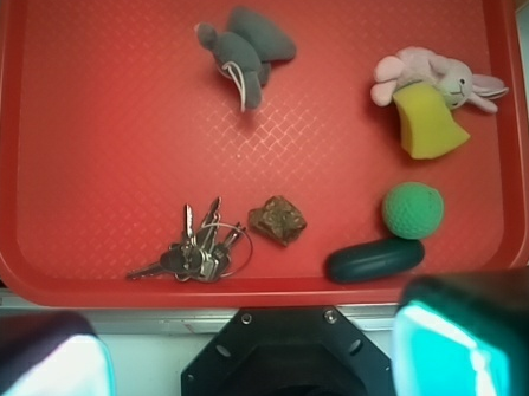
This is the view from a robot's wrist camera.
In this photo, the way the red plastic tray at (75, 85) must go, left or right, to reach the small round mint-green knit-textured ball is right.
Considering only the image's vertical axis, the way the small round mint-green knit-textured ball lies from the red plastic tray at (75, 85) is down.
